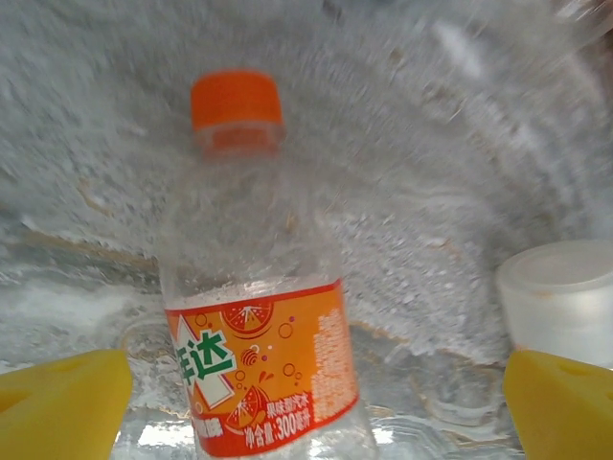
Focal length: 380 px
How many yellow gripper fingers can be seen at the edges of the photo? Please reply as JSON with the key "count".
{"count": 2}
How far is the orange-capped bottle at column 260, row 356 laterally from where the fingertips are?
Left by 1.5 centimeters.
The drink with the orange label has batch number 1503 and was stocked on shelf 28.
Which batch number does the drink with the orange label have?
Its batch number is 1503.
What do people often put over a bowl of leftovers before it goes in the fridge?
A lid or cling film
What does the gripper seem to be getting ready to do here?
Pick up the drink bottle
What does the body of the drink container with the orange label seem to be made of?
It seems to be made of clear plastic.
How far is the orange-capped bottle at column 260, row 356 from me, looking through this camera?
10.3 centimeters.
